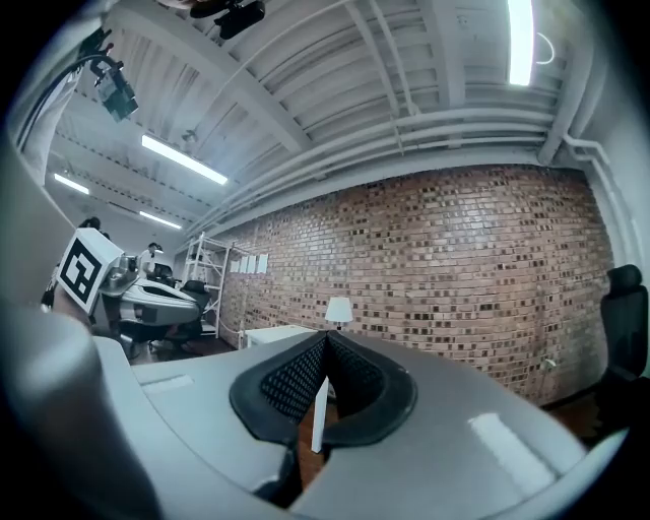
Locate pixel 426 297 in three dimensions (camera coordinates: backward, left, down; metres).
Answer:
(-1.077, -0.786, 0.340)

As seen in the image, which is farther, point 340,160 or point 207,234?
point 207,234

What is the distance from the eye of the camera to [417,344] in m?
1.00

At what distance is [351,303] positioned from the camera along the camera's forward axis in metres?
1.37

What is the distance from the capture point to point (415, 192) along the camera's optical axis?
1.33 meters

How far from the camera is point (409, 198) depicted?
1345 mm

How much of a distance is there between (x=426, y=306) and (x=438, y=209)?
0.86m

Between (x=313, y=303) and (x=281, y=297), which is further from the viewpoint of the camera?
(x=281, y=297)

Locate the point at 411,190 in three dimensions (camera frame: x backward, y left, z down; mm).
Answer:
(-1353, -841, -645)

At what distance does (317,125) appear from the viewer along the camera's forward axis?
1491mm

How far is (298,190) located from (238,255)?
1627mm

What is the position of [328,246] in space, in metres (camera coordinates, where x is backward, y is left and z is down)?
(-1.670, -0.007, -0.093)

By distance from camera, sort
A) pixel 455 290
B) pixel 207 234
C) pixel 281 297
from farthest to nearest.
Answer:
pixel 207 234
pixel 281 297
pixel 455 290

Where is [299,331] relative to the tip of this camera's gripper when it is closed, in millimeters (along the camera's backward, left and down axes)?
(-1269, 273, 695)

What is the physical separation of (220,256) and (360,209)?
3072mm

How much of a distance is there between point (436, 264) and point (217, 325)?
11.661ft

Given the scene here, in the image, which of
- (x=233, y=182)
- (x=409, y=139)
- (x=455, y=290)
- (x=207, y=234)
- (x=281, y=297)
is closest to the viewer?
(x=455, y=290)

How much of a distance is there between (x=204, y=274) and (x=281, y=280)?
2058 millimetres

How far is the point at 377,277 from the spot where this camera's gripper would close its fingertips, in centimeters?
130.6

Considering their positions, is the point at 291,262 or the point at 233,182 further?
the point at 233,182

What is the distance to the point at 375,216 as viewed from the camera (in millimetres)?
1485

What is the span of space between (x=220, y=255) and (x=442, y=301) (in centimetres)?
382.4

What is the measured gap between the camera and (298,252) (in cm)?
187.2

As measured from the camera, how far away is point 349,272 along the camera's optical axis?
1465 mm

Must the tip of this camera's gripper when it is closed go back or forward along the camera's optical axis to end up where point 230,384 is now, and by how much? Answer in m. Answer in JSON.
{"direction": "back", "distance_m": 0.060}

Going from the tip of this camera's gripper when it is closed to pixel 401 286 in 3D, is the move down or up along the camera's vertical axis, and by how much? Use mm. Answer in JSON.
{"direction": "down", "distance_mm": 219}

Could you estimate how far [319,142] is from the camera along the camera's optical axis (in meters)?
1.78
